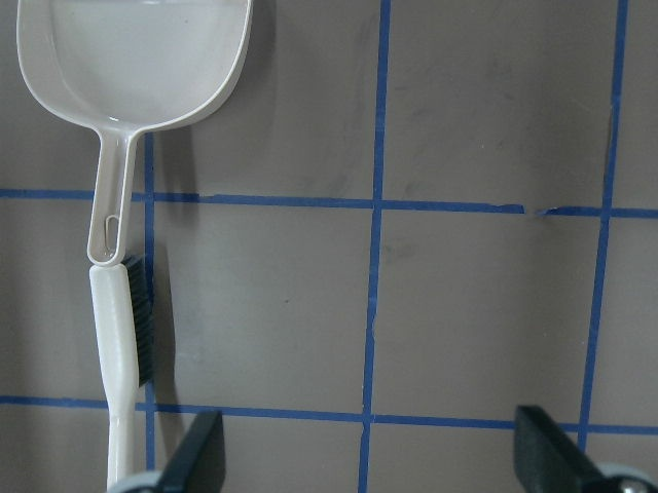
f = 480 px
(1) The spot at pixel (270,390) is how far from the camera? Report lengths in inches.
Solution: Maybe 20.8 in.
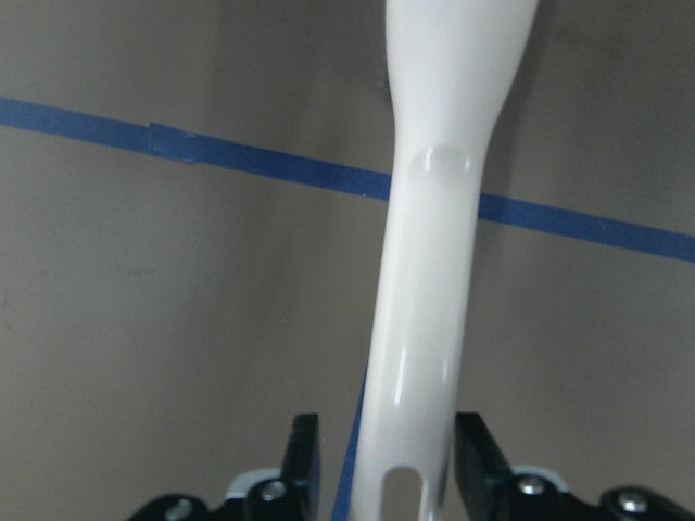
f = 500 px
(2) The spot at pixel (525,249) is how far from the camera? Report lengths in inches.
Solution: Maybe 7.6 in.
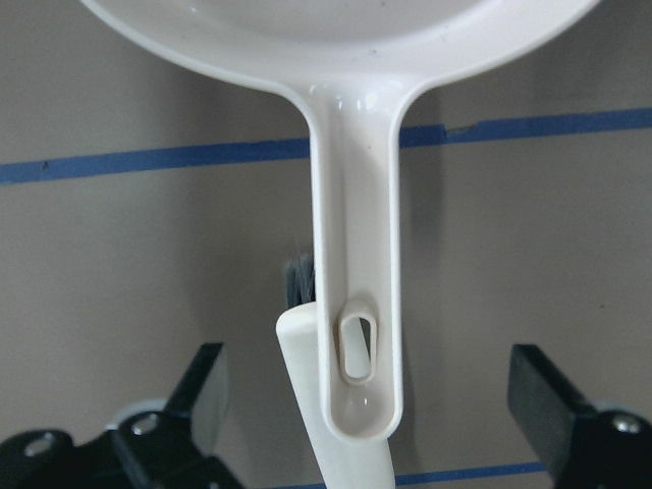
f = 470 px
(3) The spot at pixel (42,186) is how far from the camera? Report lengths in inches.
Solution: Maybe 8.8 in.
